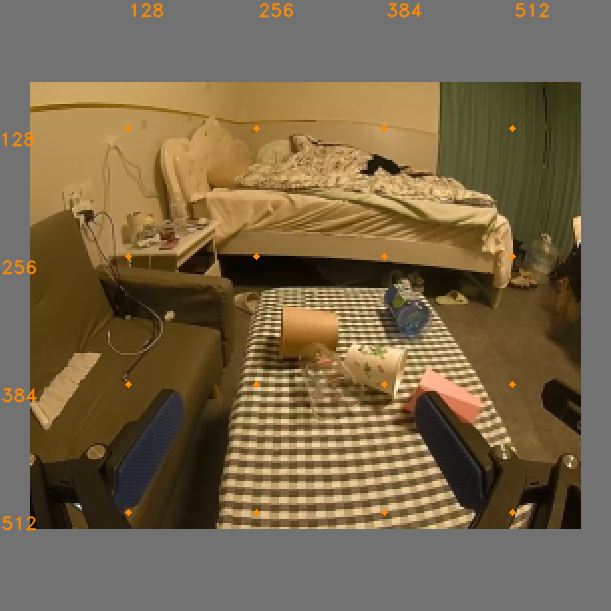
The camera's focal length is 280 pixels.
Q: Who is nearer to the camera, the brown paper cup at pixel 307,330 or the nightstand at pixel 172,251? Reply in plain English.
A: Of the two, the brown paper cup at pixel 307,330 and the nightstand at pixel 172,251, the one nearest the camera is the brown paper cup.
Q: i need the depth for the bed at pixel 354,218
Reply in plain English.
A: From where the picture was taken, the bed at pixel 354,218 is about 145.5 cm away.
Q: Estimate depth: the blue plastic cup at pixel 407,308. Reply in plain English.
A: The blue plastic cup at pixel 407,308 has a depth from the camera of 49.7 cm.
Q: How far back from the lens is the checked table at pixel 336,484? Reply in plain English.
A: The camera's distance to the checked table at pixel 336,484 comes out to 27.4 cm.
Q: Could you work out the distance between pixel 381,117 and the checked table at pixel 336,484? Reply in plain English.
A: Measured in 3D, the distance from pixel 381,117 to the checked table at pixel 336,484 is 306.5 cm.
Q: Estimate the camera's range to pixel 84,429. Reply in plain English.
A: The distance between the lens and pixel 84,429 is 48.0 cm.
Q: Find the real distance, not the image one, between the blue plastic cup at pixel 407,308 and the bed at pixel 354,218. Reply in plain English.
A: The 3D distance between the blue plastic cup at pixel 407,308 and the bed at pixel 354,218 comes to 107.0 cm.
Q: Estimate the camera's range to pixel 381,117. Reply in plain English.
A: The picture puts pixel 381,117 at a depth of 234.2 cm.
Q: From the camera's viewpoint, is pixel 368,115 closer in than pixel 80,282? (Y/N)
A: N
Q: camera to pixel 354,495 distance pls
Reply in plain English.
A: By my estimate, pixel 354,495 is 26.2 cm from the camera.
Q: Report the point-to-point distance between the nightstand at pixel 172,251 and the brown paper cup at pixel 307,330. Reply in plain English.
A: The estimated distance from the brown paper cup at pixel 307,330 to the nightstand at pixel 172,251 is 85.9 cm.
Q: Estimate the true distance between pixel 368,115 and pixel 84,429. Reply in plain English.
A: distance from pixel 368,115 to pixel 84,429 is roughly 315.0 cm
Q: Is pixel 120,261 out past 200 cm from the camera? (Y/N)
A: N
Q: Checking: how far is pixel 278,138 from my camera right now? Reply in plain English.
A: Pixel 278,138 lies at roughly 255.2 cm from the camera.
